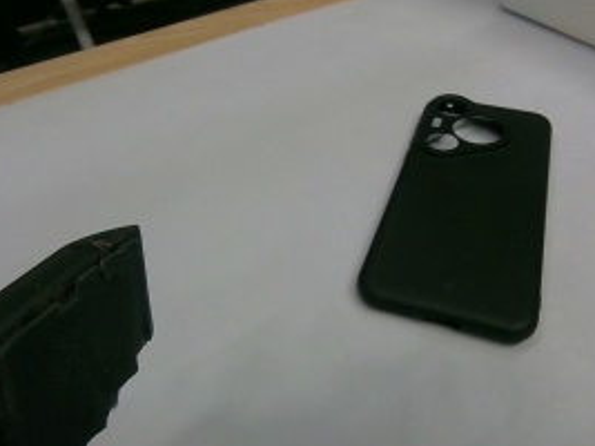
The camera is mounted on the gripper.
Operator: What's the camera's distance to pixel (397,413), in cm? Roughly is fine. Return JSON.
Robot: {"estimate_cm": 18}
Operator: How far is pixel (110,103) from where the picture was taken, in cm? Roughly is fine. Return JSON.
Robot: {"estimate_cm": 35}
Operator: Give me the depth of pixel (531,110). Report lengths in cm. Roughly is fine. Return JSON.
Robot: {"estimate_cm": 30}
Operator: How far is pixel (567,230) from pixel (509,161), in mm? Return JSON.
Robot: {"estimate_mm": 49}
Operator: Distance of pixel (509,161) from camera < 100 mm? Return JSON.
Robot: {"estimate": false}
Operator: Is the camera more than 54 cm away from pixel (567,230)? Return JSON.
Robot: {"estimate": false}
